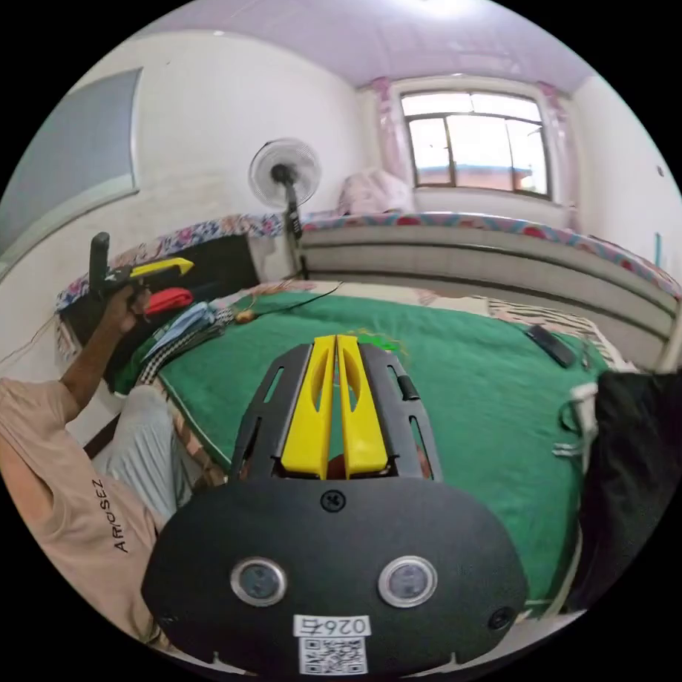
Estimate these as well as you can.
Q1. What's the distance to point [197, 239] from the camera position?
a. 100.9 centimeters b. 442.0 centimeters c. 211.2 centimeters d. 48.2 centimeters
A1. a.

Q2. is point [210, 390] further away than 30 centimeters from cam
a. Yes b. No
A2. a.

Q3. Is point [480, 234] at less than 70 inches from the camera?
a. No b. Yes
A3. b.

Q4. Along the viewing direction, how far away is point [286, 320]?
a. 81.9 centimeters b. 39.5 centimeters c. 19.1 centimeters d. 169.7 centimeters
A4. a.

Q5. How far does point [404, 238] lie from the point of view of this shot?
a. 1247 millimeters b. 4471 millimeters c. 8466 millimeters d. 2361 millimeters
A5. a.

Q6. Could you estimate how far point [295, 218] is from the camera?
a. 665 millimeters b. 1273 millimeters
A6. b.

